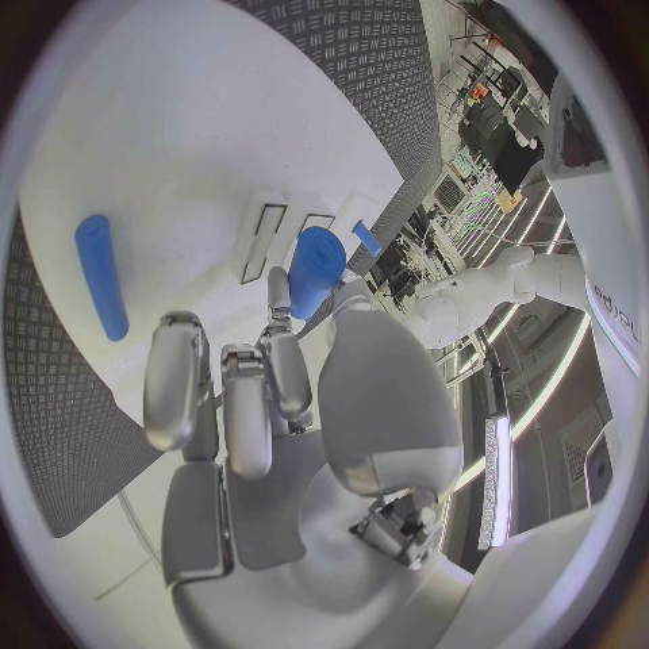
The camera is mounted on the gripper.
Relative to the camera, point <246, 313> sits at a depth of eight inches.
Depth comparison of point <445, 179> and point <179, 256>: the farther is point <445, 179>.
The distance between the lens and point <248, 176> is three inches.
